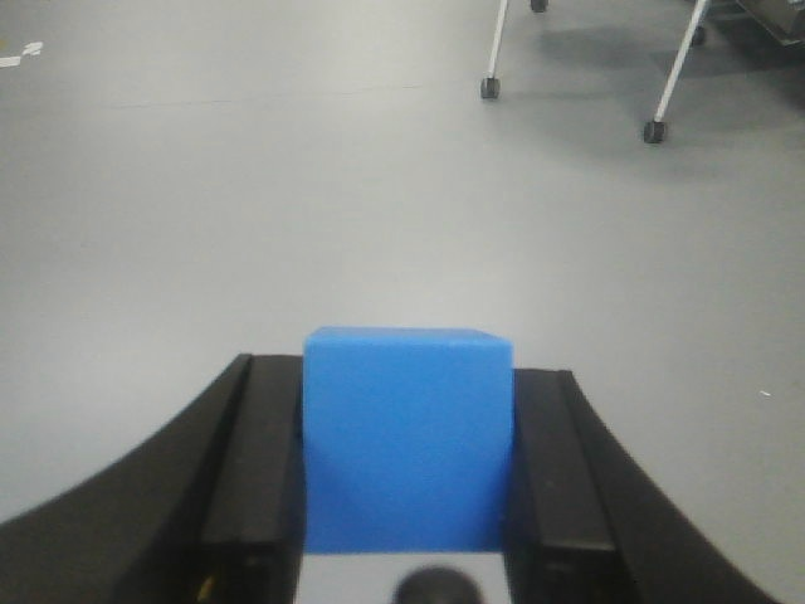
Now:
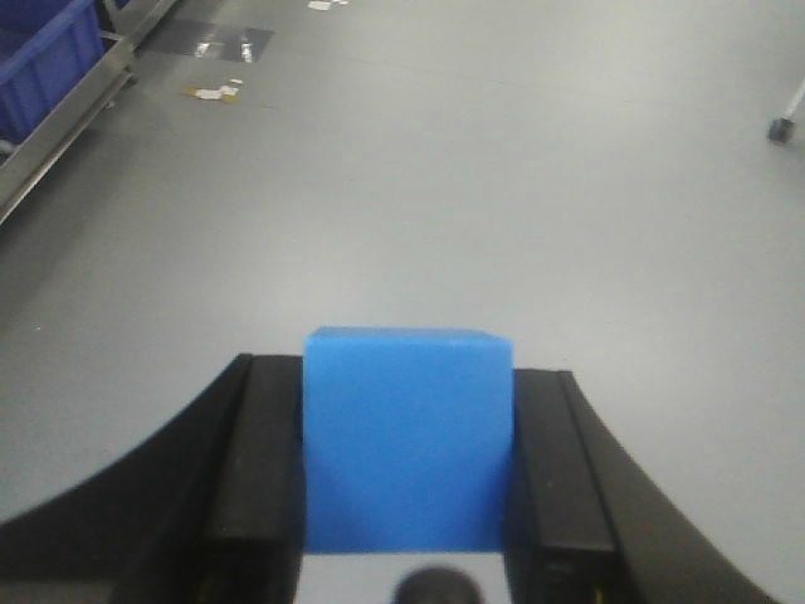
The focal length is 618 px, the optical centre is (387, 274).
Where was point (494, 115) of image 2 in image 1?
[228, 134]
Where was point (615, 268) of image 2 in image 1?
[372, 256]
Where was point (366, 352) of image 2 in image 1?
moved
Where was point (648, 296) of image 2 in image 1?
[406, 274]
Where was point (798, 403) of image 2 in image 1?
[551, 332]
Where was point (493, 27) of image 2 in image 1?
[210, 45]
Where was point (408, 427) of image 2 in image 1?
moved
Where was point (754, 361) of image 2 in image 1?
[508, 306]
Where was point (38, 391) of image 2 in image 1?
out of view
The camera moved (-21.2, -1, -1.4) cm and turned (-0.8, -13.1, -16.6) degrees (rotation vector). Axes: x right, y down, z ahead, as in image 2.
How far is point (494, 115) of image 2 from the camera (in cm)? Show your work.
Match in image 1: (228, 134)
Lens distortion: small
Corrected for the turn = (228, 134) rotated by (0.8, 13.1, 16.6) degrees = (417, 110)
Parallax in x = 417 - 494 = -77 px
Pixels from centre = 417 - 387 = 30 px
Depth = (focal length · move right - pixels from centre · move ahead) / parallax = (618 · (-21.2) - 30 · (-1.4)) / (-77) = (-13101.6 - (-42)) / (-77) = -13059.6 / (-77) = 169.6 cm
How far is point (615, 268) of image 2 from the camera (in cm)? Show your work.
Match in image 1: (372, 256)
Lens distortion: small
Corrected for the turn = (372, 256) rotated by (0.8, 13.1, 16.6) degrees = (520, 264)
Parallax in x = 520 - 615 = -95 px
Pixels from centre = 520 - 387 = 133 px
Depth = (focal length · move right - pixels from centre · move ahead) / parallax = (618 · (-21.2) - 133 · (-1.4)) / (-95) = (-13101.6 - (-186.2)) / (-95) = -12915.4 / (-95) = 136.0 cm
